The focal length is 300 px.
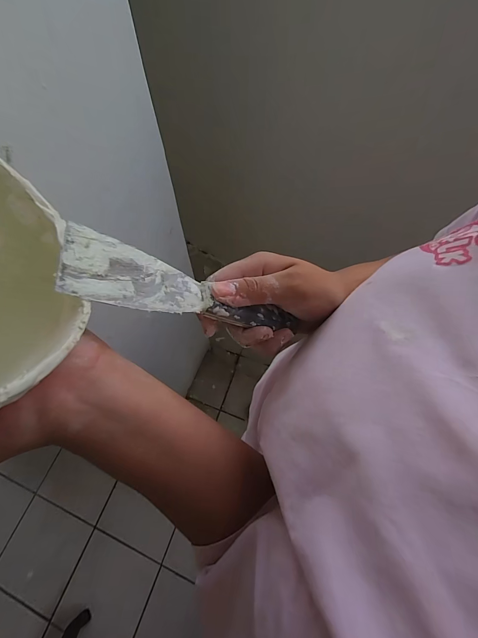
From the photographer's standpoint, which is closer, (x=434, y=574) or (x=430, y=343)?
(x=434, y=574)

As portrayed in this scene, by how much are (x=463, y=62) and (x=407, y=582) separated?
0.754 meters

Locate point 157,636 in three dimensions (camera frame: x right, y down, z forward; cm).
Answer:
(-31.2, 116.9, 113.5)

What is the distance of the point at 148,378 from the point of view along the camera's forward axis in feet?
0.636

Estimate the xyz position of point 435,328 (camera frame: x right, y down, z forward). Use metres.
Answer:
(0.113, 0.004, 0.182)

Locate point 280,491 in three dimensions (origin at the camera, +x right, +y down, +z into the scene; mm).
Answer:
(24, 104, 188)

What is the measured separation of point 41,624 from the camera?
111.0 cm

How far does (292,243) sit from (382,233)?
419 millimetres

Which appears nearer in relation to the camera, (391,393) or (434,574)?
(434,574)

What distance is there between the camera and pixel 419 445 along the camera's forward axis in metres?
0.142

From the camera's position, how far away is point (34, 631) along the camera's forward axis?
1113 millimetres

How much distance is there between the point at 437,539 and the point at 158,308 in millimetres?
165

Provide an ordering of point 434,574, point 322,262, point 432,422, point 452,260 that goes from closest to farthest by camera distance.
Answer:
point 434,574 → point 432,422 → point 452,260 → point 322,262

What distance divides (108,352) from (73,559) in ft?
4.949

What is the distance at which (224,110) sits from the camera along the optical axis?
0.610m

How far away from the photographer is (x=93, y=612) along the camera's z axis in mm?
1125

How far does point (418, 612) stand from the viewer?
111mm

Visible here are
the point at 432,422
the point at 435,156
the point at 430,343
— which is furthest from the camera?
the point at 435,156

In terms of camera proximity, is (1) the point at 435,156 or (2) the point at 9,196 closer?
(2) the point at 9,196

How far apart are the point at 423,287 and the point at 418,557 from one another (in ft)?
0.485

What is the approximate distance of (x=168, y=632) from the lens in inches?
45.09

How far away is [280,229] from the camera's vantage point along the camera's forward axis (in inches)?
58.70

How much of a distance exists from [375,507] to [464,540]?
32 mm
